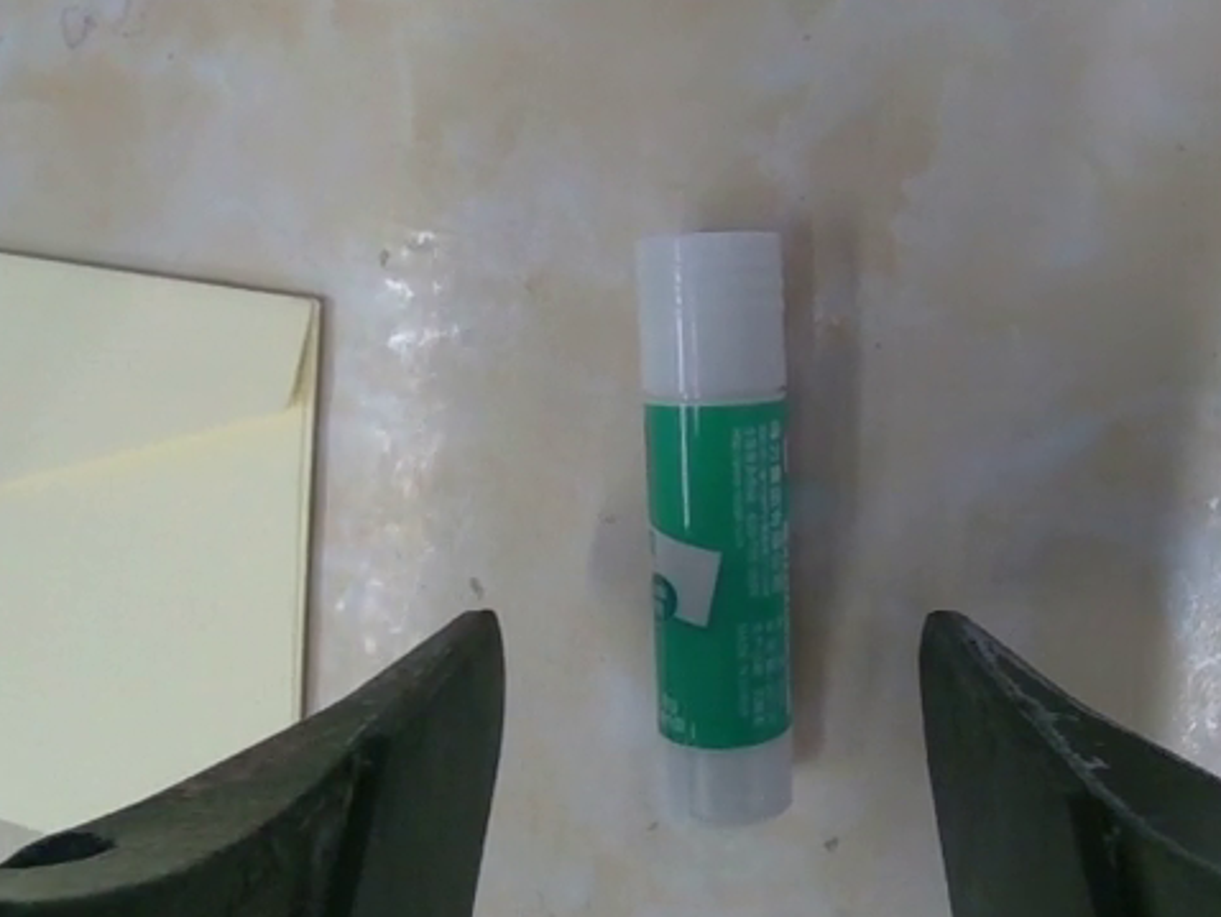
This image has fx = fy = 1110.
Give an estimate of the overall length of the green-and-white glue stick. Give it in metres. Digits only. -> 0.081
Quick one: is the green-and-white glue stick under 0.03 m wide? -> Yes
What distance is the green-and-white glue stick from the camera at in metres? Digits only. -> 0.146
